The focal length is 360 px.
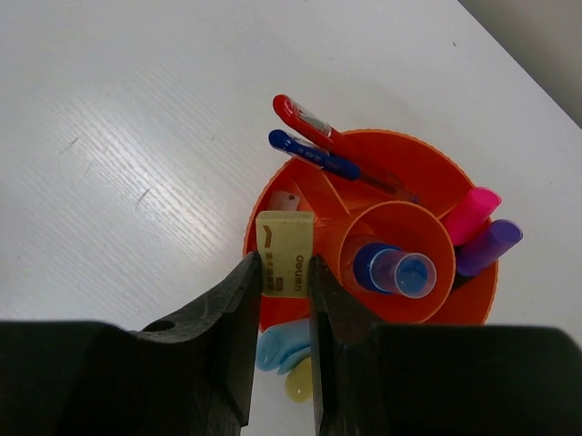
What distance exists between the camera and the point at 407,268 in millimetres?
133

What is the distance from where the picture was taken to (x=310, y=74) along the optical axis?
29.5 centimetres

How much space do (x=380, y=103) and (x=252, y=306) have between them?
244mm

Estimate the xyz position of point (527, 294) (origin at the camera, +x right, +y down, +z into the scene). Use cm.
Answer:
(20.6, 7.1, 31.8)

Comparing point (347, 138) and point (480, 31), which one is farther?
point (480, 31)

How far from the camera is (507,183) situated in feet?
1.05

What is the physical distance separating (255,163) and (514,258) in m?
0.24

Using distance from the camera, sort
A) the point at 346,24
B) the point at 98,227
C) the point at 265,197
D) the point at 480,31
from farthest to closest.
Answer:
the point at 480,31
the point at 346,24
the point at 98,227
the point at 265,197

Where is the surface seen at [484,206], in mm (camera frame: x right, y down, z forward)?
(100, -5, 192)

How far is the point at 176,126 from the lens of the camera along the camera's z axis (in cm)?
27.5

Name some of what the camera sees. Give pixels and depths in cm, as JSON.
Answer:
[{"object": "orange pot", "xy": [427, 149], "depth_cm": 20.6}, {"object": "blue-capped bottle", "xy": [395, 271], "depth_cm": 13.4}, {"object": "blue pen", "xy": [314, 154], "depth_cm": 17.3}, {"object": "tan eraser", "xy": [285, 238], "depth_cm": 13.5}, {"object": "blue strip", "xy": [283, 346], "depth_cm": 16.2}, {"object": "purple marker", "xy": [490, 247], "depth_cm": 19.1}]

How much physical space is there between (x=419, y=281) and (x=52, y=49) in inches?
11.88

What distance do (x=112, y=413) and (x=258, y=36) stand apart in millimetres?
302

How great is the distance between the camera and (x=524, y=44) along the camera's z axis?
1.096 ft

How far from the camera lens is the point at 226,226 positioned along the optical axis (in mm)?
277

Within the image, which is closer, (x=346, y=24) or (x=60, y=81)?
(x=60, y=81)

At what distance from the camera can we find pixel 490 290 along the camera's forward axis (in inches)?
8.23

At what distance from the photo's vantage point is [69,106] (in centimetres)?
26.3
